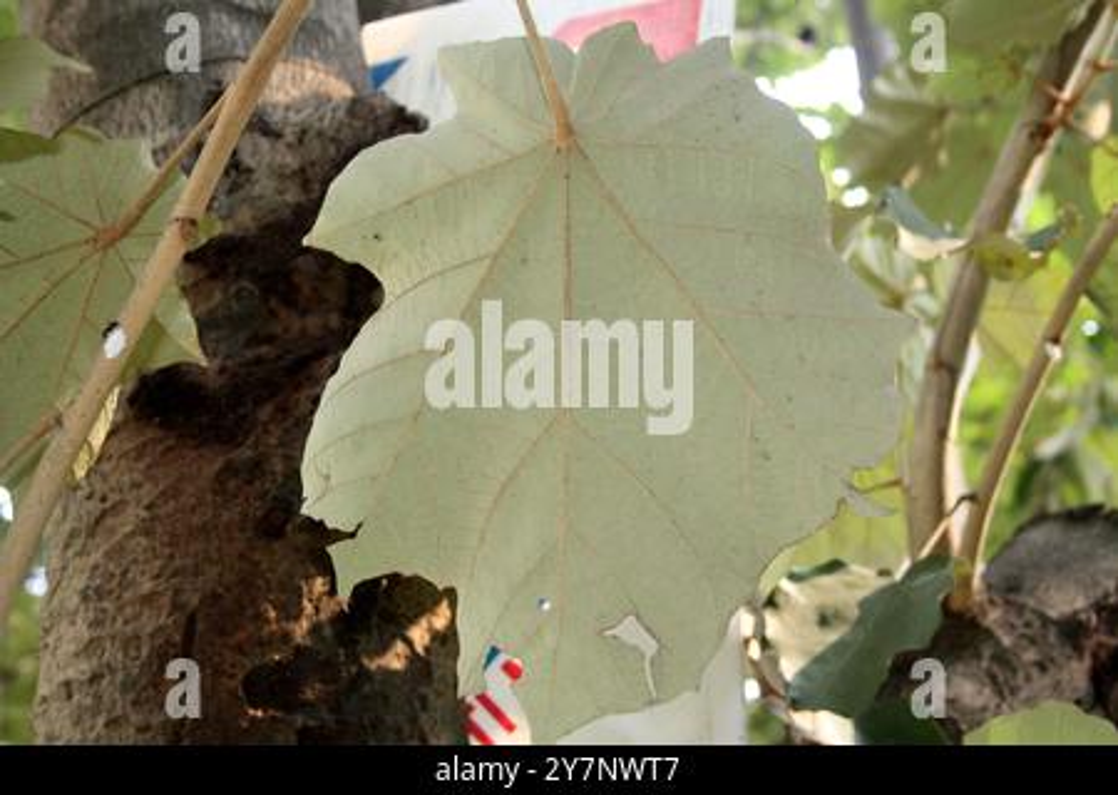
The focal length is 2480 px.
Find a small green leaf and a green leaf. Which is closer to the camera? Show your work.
Small green leaf: pixel (875, 642), depth ≈ 80.5 cm
Green leaf: pixel (597, 254), depth ≈ 66.6 cm
Depths: 66.6 < 80.5
Answer: green leaf
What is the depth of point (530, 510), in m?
0.649
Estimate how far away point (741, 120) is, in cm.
64.4
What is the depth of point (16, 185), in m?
0.725
